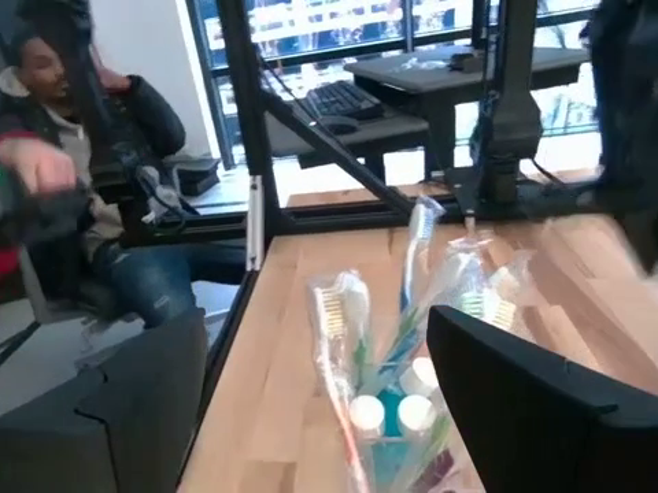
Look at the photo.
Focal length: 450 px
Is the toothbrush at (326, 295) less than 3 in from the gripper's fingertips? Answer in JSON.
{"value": false}
